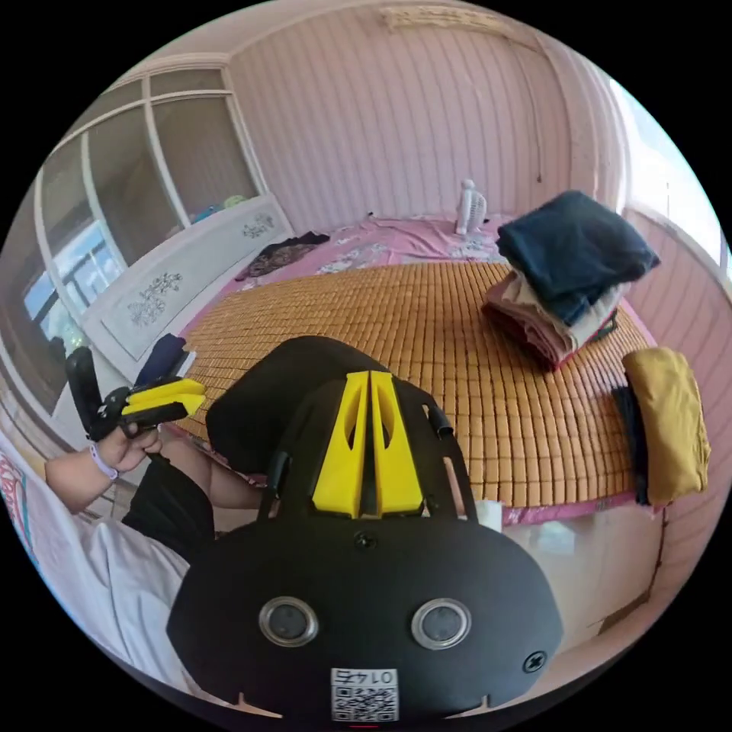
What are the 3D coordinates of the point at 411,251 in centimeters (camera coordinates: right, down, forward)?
(20.2, -57.8, 89.3)

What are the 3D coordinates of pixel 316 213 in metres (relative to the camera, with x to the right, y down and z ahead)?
(-0.480, -1.511, 1.638)

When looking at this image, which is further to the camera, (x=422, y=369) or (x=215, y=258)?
(x=215, y=258)

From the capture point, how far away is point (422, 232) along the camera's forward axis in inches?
42.43

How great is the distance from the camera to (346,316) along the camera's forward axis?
65.1 centimetres

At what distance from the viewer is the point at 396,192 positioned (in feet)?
4.545

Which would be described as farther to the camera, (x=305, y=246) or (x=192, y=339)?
(x=305, y=246)

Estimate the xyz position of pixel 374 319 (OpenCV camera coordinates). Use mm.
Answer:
(17, -158, 602)

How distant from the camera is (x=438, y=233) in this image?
3.347 feet

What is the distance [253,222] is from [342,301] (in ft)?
5.054

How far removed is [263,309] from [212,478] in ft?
2.212

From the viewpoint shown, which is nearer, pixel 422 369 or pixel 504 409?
pixel 504 409

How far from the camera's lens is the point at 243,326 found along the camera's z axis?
789 mm

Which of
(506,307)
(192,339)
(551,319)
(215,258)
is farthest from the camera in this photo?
(215,258)

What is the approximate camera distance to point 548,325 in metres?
0.306

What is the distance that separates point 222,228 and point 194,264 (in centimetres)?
39.8

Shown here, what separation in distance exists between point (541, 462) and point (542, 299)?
28.3cm

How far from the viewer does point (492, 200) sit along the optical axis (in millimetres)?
1226

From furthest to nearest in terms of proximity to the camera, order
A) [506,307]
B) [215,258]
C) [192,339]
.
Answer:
1. [215,258]
2. [192,339]
3. [506,307]

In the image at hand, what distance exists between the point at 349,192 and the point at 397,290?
1.526 meters

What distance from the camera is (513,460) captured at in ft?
0.928

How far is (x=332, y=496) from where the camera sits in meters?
0.060

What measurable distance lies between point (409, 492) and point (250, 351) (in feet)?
2.378
